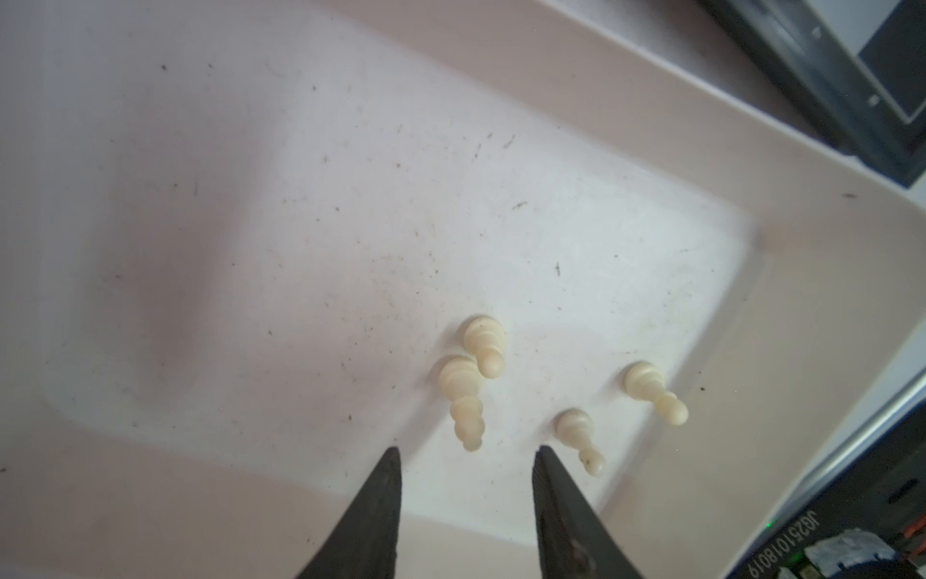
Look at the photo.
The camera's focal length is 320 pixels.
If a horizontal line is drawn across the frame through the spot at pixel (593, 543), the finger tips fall above it.
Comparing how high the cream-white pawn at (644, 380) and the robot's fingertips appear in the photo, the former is higher.
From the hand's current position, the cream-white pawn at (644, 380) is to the right.
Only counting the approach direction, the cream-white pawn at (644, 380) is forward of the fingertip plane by 0.04 metres.
